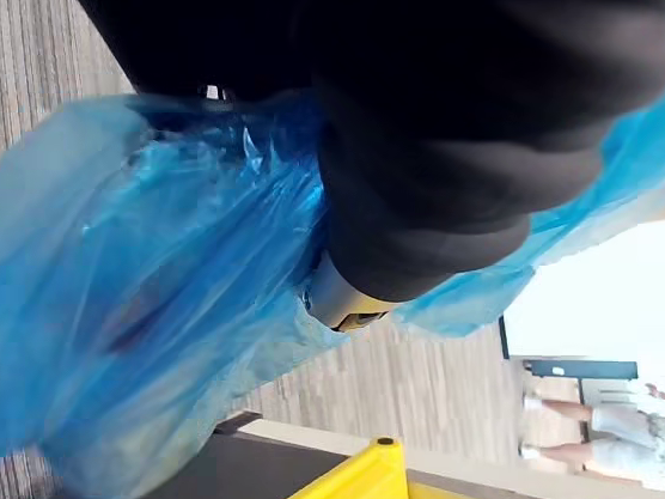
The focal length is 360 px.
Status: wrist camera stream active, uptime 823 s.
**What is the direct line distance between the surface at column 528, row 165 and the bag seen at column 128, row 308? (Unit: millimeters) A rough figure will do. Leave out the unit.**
117

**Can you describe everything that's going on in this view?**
A dark gripper fills the upper part of the view, with translucent plastic film spreading out on both sides of it. Below are a bright yellow object and a dark surface with a pale edge, over a wood-look floor. At the right, a person in light clothing and shorts appears sideways near a bright white area.

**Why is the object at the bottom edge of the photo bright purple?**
It's actually yellow, not purple.

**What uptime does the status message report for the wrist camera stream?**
The reported uptime is 823 s.

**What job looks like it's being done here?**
It looks like a thin plastic bag is being gripped and handled.

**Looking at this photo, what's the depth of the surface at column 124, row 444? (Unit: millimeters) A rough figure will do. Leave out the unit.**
135

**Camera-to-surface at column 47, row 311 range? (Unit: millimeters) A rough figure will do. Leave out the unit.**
122

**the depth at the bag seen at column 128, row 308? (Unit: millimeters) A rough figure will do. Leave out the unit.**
115

